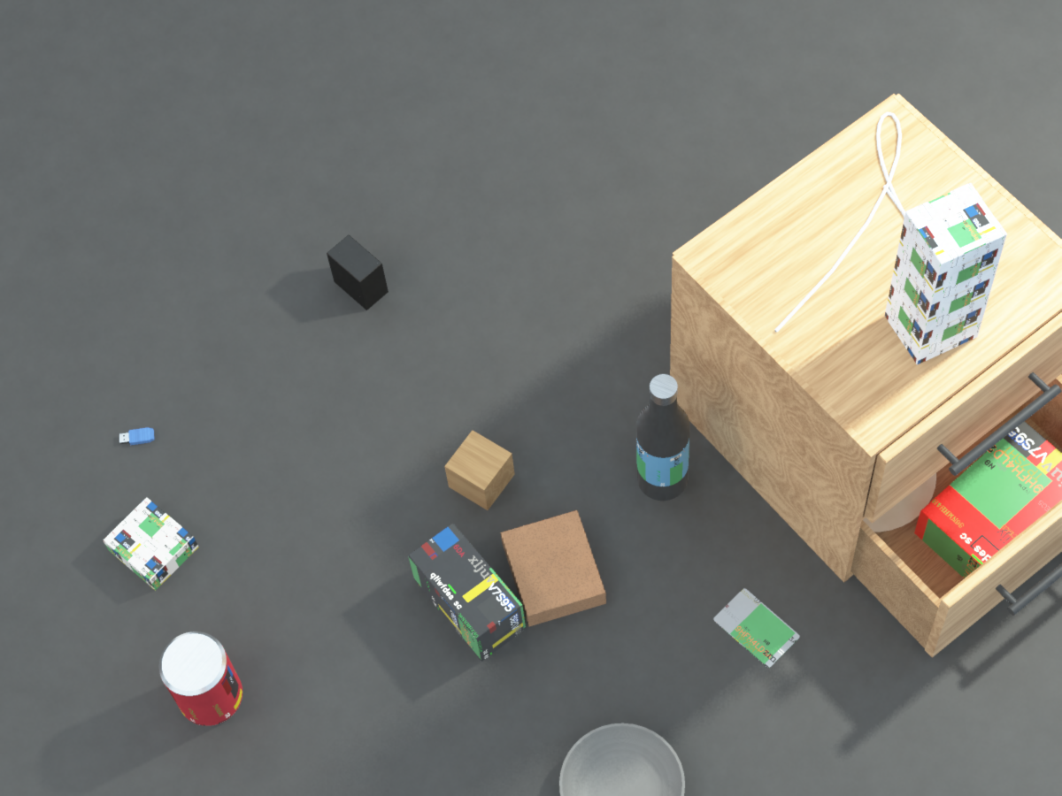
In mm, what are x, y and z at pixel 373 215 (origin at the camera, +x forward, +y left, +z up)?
(2621, 201, 234)

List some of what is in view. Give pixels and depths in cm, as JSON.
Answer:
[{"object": "bottle", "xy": [663, 442], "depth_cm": 228.5}]

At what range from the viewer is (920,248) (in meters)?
1.965

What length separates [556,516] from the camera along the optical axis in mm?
2411

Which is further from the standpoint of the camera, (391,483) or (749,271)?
(391,483)

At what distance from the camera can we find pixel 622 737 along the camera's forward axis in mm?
2265

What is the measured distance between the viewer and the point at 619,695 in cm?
230.4

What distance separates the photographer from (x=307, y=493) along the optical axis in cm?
244.2

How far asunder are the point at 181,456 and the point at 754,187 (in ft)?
2.609

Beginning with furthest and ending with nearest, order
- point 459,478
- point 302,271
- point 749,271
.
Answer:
point 302,271 > point 459,478 > point 749,271

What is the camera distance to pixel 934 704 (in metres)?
2.280

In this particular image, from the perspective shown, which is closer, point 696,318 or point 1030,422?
point 696,318

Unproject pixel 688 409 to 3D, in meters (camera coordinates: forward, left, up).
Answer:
(2.436, -0.188, -0.013)

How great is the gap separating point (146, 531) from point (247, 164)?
54.0 cm

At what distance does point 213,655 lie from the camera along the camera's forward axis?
7.329 ft

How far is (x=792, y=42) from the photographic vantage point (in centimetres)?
271.4

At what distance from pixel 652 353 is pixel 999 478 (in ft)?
1.472

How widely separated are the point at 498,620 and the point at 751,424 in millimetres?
357
